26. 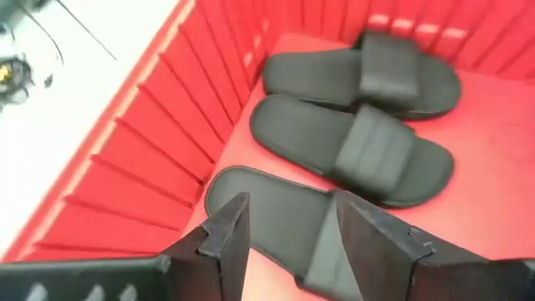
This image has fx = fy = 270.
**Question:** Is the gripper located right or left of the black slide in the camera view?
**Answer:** left

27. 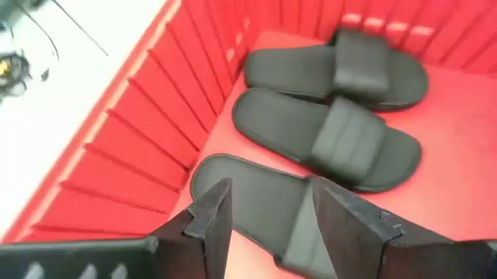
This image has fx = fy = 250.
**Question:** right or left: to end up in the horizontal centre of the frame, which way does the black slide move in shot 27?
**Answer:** left

